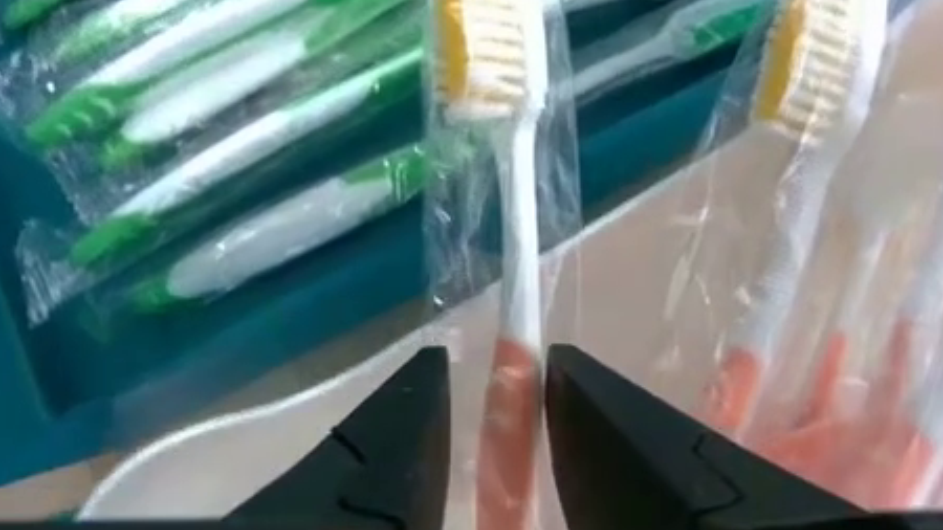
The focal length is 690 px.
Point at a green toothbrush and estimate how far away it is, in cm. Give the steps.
Pixel: (298, 225)
Endpoints: (135, 303), (425, 161)
Span in the image = sqrt((425 - 135)^2 + (303 - 161)^2) = 323 px
Physical span ≈ 7.8 cm
Distance from the camera = focal length * physical span / span in the image = 690 * 7.8 / 323 = 16.7 cm
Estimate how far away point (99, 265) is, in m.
0.162
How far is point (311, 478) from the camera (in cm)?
6.5
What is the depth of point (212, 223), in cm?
16.7
